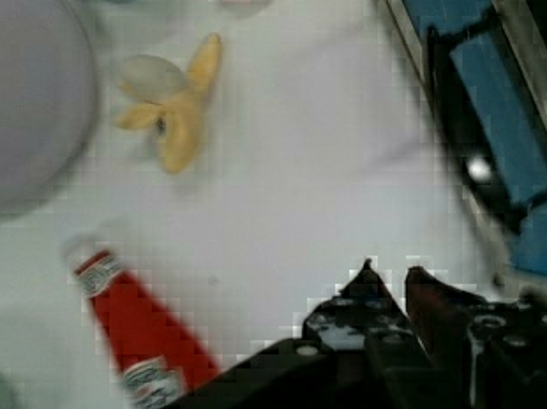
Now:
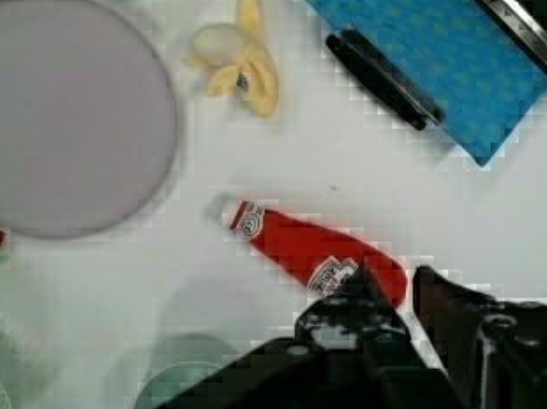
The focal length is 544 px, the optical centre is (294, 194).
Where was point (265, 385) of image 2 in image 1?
on the gripper
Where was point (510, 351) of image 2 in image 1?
on the gripper
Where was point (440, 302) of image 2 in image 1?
on the gripper
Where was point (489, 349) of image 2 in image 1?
on the gripper
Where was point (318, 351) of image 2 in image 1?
on the gripper
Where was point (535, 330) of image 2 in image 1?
on the gripper
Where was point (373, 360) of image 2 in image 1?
on the gripper
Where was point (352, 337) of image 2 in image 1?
on the gripper
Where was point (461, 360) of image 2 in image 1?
on the gripper
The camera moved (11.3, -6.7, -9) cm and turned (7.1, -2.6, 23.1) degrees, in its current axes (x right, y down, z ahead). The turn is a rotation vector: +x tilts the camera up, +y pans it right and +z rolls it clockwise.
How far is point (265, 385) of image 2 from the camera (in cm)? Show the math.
Match in image 1: it moves with the camera, so can't triangulate
Estimated depth ~ 9.5 cm
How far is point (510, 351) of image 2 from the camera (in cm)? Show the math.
Match in image 1: it moves with the camera, so can't triangulate
Estimated depth ~ 11.4 cm
